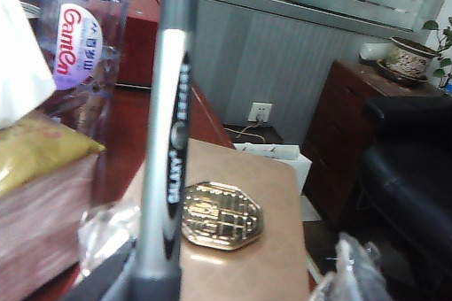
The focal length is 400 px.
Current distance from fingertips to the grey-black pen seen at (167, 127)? About 36 millimetres from the grey-black pen seen at (167, 127).
